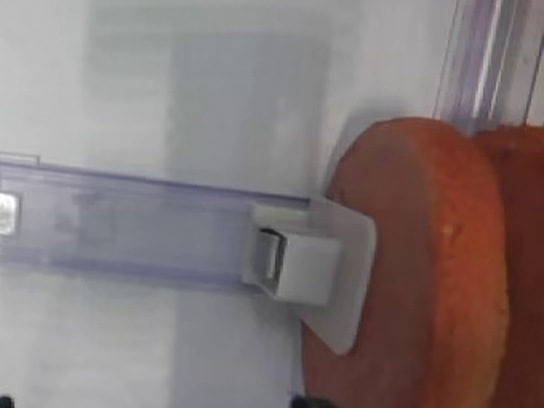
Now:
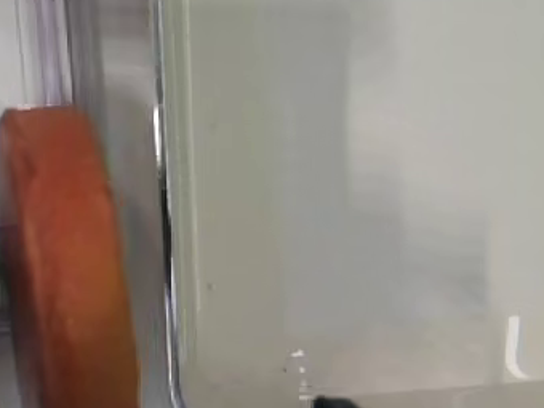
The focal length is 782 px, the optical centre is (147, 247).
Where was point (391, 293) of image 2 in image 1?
out of view
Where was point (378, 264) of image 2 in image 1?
out of view
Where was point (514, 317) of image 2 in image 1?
out of view
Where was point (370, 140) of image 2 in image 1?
out of view
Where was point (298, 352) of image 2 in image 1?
out of view
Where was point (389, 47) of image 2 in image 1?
out of view
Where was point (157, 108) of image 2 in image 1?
hidden
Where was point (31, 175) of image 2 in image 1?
out of view
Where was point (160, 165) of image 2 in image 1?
hidden
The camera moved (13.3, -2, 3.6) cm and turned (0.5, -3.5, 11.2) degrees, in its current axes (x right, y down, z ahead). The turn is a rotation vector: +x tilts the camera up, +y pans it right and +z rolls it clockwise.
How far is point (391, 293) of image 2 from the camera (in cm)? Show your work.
Match in image 1: out of view, so can't triangulate
Depth ≈ 23.4 cm
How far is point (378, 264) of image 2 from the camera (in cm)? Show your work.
Match in image 1: out of view, so can't triangulate
Depth ≈ 23.2 cm
